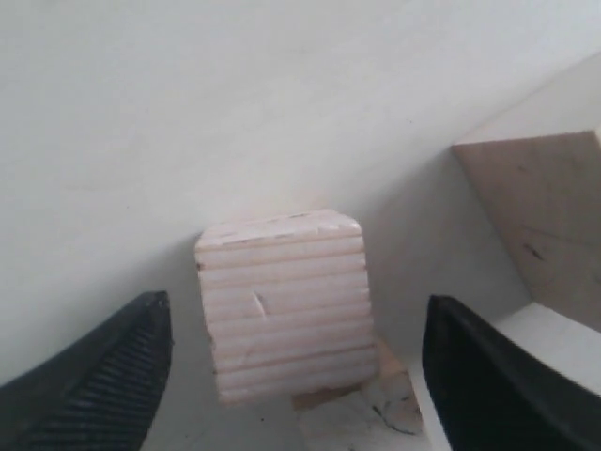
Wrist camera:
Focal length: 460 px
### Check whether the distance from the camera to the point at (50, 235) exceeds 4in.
Yes.

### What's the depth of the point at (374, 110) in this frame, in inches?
7.3in.

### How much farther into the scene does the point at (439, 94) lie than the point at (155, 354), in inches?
3.2in.

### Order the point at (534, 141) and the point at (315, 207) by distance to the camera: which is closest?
The point at (534, 141).

